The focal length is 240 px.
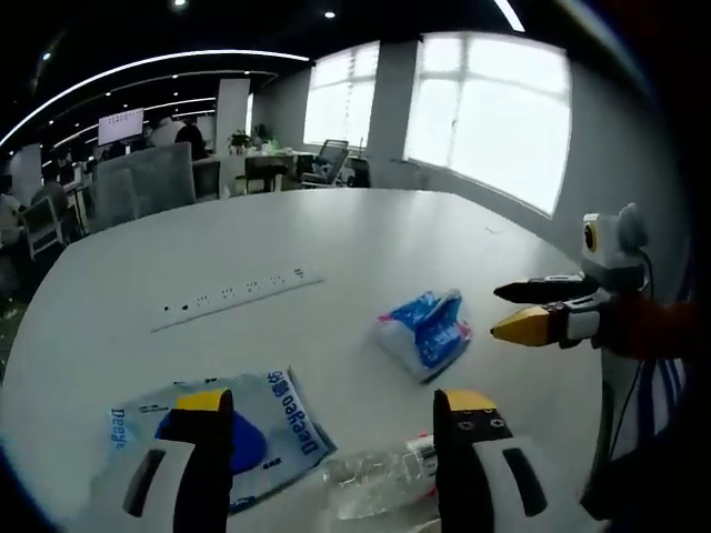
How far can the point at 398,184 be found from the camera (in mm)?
2251

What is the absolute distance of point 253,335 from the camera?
27.7cm

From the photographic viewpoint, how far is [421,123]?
2.01m

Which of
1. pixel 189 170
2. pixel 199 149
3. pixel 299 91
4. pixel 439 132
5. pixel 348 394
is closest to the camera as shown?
pixel 348 394

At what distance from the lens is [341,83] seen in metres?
2.55

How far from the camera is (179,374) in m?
0.21

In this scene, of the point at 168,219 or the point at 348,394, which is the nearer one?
the point at 348,394

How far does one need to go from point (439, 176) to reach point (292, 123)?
10.418 ft

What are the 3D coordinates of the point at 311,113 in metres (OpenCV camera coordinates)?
(-0.615, -2.874, 3.270)

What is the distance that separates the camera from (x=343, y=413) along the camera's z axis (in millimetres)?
208

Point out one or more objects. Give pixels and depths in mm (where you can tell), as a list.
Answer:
- clear plastic bottle (378, 476)
- flat blue-and-white pouch (262, 428): 172 mm

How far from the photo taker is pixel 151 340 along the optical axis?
9.39 inches

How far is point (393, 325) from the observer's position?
275 mm

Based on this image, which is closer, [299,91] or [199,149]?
[199,149]

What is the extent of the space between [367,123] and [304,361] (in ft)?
10.18

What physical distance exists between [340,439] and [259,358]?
130mm

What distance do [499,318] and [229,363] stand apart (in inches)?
15.98

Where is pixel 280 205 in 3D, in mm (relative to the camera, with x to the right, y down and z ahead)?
(-202, -227, 667)
